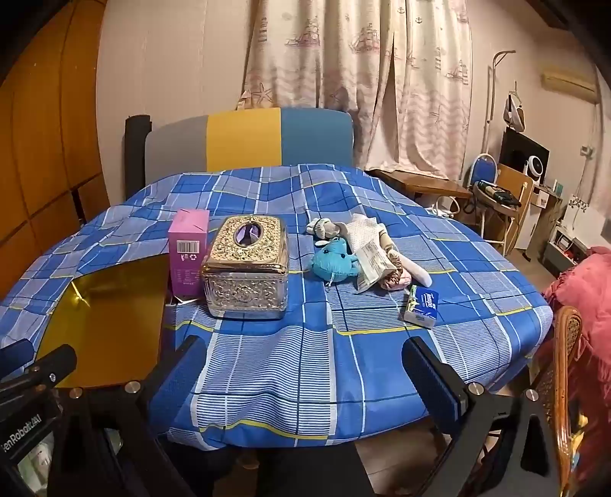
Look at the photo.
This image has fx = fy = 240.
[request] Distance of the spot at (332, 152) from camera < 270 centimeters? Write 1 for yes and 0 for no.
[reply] 1
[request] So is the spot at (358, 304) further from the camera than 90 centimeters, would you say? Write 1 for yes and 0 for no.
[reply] 0
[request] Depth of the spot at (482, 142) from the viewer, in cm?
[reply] 139.6 centimeters.
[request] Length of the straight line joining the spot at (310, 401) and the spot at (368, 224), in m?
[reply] 0.378 meters.
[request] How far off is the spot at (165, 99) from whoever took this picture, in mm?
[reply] 959 millimeters.
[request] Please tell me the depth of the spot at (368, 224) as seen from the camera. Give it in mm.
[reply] 496 millimeters.
